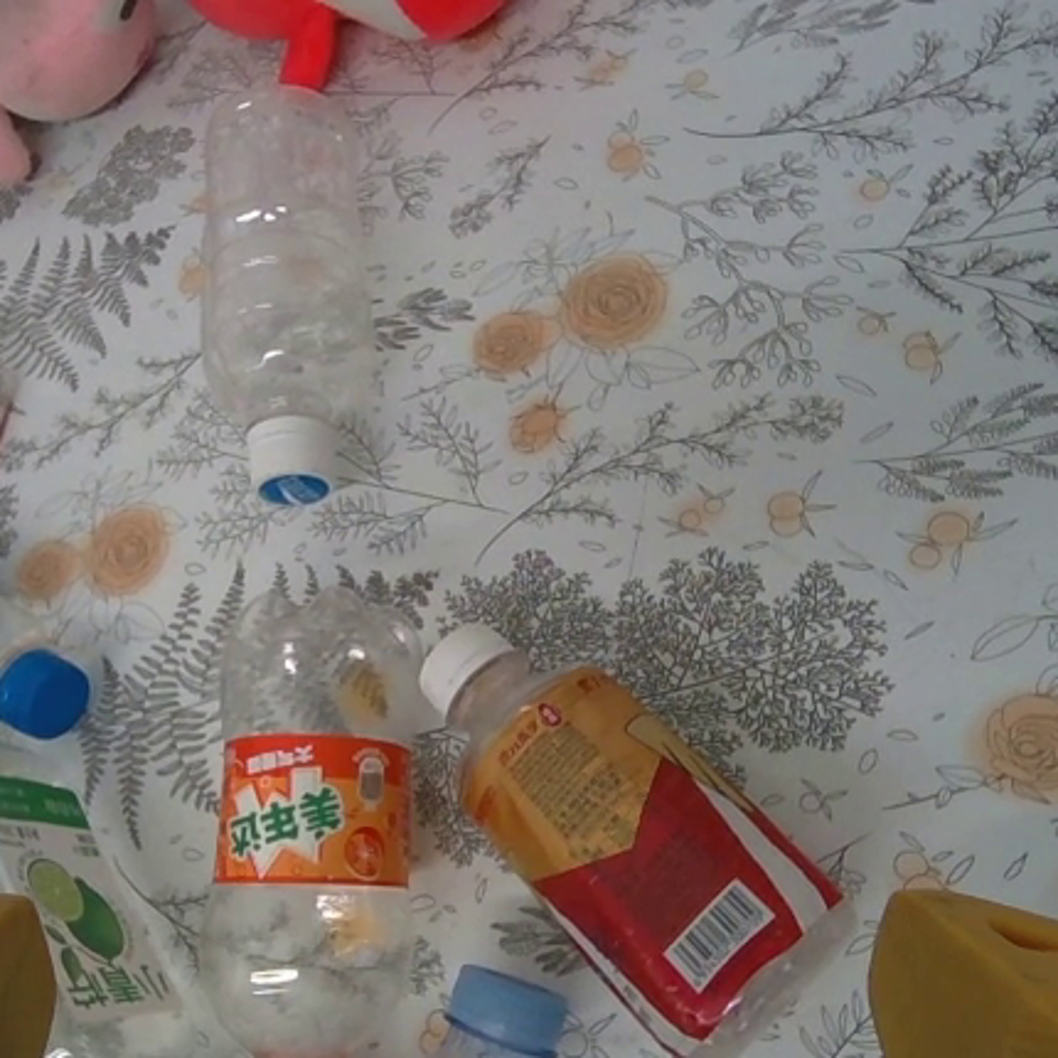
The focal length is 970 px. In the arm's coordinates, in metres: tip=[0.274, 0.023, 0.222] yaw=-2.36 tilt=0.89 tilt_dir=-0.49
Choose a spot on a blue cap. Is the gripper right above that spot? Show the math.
Blue cap: pixel (498, 1007)
Going straight down, the gripper lands at: (677, 958)
Error right in the picture ≈ -0.051 m
Error up in the picture ≈ -0.012 m
Picture right, in the arm's axes = (cos(yaw), sin(yaw)) = (cos(-2.36), sin(-2.36)) = (-0.710, -0.704)
Picture up, in the arm's axes = (-sin(yaw), cos(yaw)) = (0.704, -0.710)
Move = error right × picture right + error up × picture up = -0.051 × (-0.710, -0.704) + (-0.012) × (0.704, -0.710) = (0.028, 0.044) m
Target = tip + move = (0.274, 0.023) + (0.028, 0.044) = (0.302, 0.067) m
Distance to move = √(0.028² + 0.044²) = 0.052 m
Lined up (within 0.02 m)? 0.052 ≥ 0.02, so no
